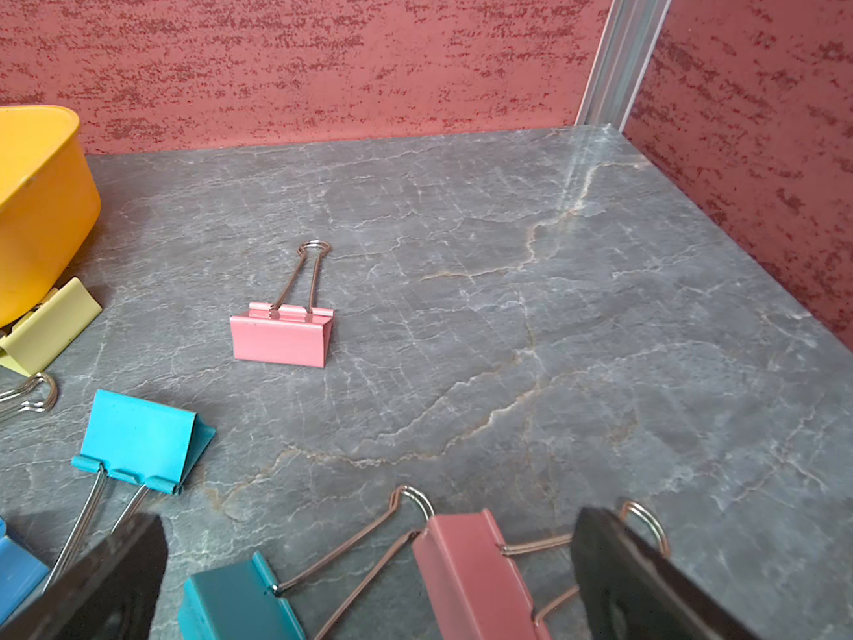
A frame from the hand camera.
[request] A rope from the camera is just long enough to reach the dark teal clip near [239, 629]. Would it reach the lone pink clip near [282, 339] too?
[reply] no
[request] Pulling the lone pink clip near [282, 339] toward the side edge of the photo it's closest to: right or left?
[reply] left
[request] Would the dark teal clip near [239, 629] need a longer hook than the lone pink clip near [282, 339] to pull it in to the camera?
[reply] no
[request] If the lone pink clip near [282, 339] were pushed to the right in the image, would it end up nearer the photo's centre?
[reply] yes
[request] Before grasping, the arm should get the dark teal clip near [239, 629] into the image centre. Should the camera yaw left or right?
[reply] left
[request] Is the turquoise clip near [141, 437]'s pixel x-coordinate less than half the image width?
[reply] yes
